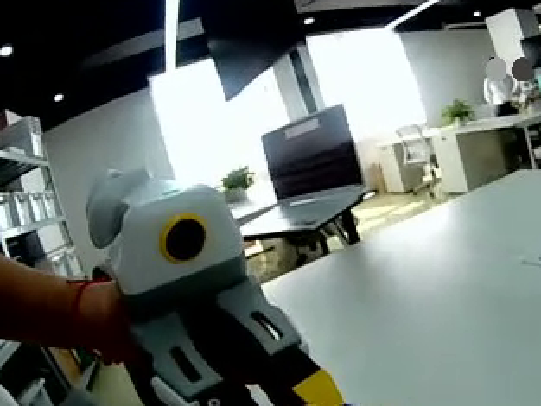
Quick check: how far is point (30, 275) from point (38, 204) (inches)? 110.1
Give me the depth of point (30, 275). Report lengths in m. 0.254
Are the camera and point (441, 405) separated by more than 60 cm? no
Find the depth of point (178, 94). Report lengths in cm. 421.6
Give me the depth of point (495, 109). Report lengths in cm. 389.7
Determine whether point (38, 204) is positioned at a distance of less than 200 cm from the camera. no
